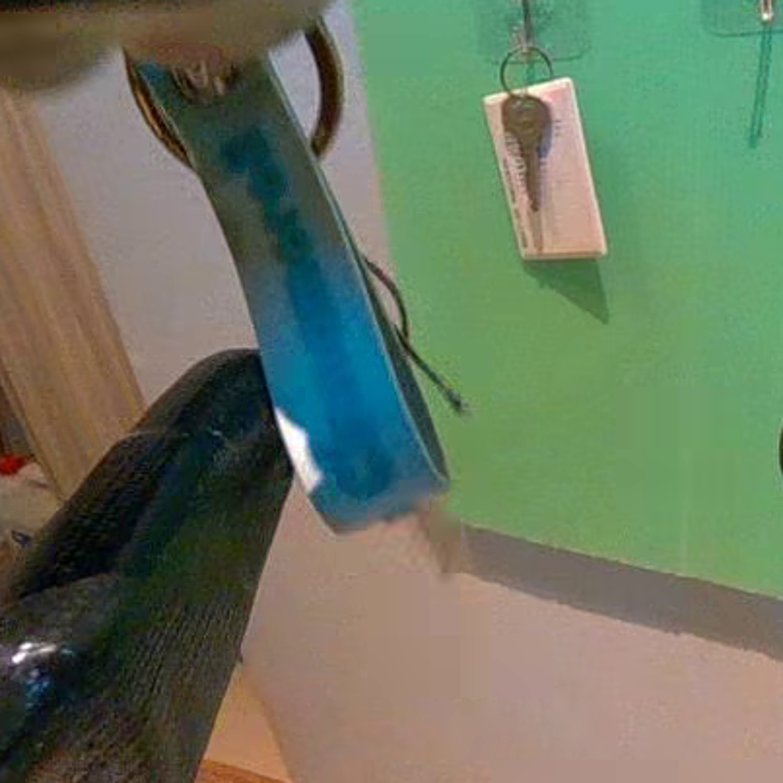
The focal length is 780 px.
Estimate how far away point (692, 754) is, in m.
0.513
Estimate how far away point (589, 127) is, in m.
0.344
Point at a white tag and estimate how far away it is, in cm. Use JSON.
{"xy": [572, 224], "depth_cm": 35.7}
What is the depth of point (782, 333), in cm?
34.7
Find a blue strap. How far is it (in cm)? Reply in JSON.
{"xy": [350, 408], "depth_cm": 8.9}
